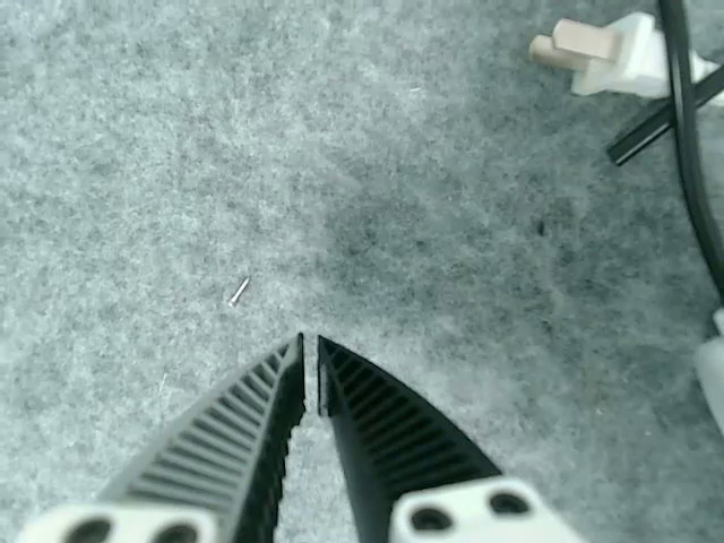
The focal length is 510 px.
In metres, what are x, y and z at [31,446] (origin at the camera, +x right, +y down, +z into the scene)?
(-0.104, 0.055, 0.160)

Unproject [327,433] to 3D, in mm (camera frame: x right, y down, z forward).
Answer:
(-10, 48, 150)

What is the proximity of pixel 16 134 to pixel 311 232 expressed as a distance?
0.090 meters

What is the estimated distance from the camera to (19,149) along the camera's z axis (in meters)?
0.148

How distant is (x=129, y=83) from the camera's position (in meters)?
0.143

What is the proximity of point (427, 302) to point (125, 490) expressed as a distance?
89mm

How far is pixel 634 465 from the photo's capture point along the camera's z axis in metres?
0.144

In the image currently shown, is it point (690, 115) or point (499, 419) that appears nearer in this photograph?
point (690, 115)

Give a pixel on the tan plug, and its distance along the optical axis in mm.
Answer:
(605, 53), 116 mm

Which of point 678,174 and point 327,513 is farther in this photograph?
point 327,513

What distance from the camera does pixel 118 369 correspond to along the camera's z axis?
0.154 m

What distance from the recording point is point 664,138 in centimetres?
13.3

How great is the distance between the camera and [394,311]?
0.475ft

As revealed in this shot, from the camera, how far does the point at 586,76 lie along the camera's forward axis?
0.129 meters

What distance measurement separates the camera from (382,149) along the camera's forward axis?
14.0 centimetres

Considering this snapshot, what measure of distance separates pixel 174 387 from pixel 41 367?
42mm

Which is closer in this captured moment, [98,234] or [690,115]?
[690,115]

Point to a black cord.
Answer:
[680,113]

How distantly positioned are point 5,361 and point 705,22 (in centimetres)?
21.9
